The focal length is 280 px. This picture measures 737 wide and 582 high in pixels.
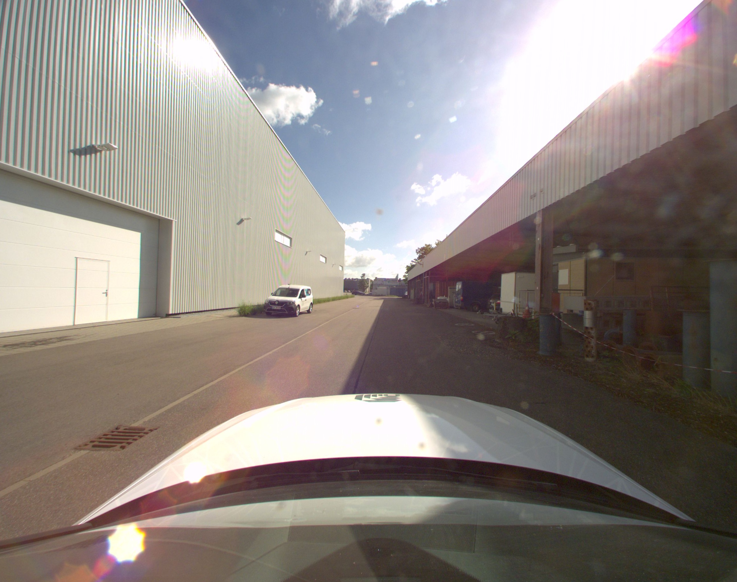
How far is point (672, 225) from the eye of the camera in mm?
12718

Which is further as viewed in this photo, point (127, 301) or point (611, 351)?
point (127, 301)

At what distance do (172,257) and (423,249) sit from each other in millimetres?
61647

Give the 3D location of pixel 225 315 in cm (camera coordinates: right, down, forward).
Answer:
(-788, 135, 1462)

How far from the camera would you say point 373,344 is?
790 centimetres

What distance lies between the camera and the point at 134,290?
11455 millimetres

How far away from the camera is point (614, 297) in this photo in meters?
6.67

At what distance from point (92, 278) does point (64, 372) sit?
22.5 feet

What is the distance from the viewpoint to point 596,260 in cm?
900

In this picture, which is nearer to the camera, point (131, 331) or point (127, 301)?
point (131, 331)

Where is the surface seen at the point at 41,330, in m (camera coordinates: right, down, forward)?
(-9.91, 1.21, 8.23)

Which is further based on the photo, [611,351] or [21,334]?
[21,334]

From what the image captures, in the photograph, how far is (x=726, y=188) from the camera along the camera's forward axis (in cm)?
916

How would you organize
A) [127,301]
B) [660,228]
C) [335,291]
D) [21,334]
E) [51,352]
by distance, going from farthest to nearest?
1. [335,291]
2. [660,228]
3. [127,301]
4. [21,334]
5. [51,352]

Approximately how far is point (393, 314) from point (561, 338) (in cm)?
1141

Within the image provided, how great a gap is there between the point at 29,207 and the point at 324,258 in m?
35.3

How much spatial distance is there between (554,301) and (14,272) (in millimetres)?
15425

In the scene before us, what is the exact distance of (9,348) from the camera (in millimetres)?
6153

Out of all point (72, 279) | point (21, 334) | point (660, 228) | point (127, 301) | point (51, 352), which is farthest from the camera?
point (660, 228)

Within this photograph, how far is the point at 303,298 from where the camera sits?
54.5 feet

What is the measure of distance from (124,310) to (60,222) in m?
3.70

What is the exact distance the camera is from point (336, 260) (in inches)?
2069

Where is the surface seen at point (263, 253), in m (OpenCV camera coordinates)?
(-8.70, -2.81, 21.80)
